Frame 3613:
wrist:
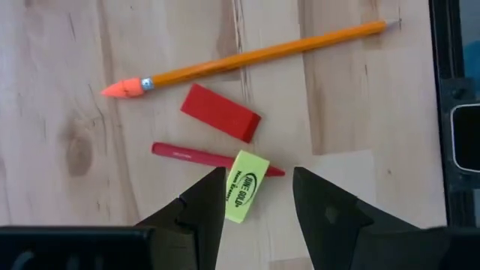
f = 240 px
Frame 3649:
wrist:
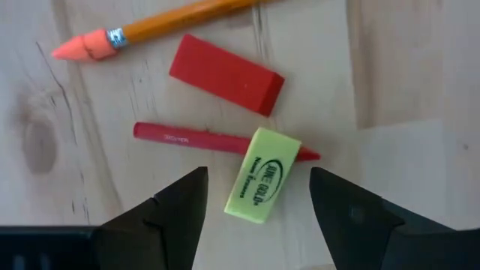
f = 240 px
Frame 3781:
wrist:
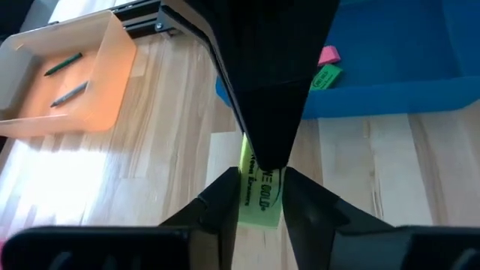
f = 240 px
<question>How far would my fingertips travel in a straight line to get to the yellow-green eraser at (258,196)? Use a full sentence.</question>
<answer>The straight-line distance between the gripper tips and the yellow-green eraser at (258,196) is 1.2 centimetres.</answer>
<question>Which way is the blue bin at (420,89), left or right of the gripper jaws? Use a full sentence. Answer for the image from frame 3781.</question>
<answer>To reach the blue bin at (420,89), the hand has to go right.</answer>
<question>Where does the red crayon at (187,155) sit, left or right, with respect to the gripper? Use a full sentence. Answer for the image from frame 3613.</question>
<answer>Relative to my fingers, the red crayon at (187,155) is on my left.</answer>
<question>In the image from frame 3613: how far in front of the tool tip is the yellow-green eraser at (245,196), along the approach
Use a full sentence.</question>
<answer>The forward distance from the fingertips along the gripper's pointing direction to the yellow-green eraser at (245,196) is 3.5 centimetres.</answer>
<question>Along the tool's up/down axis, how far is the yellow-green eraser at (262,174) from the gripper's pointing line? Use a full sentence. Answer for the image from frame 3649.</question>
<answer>In the gripper's frame, the yellow-green eraser at (262,174) sits relative to its pointing line, up or down, at 0.3 centimetres up.</answer>
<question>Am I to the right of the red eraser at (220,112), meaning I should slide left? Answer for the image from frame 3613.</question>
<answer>Yes.</answer>
